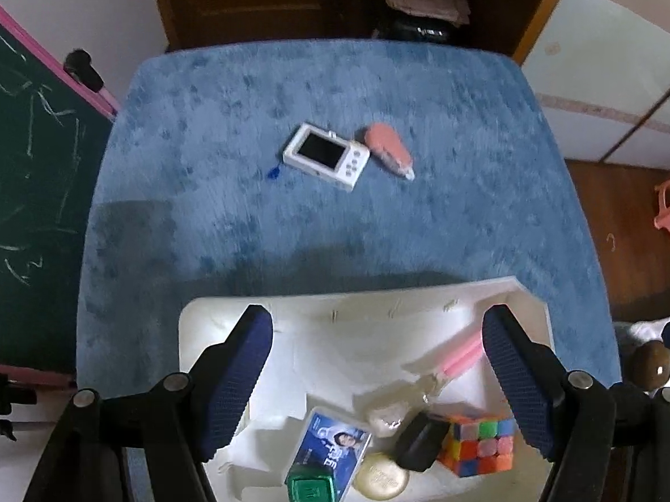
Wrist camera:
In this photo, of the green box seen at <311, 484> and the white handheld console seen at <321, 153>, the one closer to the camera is the green box.
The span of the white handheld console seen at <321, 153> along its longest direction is 8.9 cm.
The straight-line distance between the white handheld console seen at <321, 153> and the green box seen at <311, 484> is 32.8 cm.
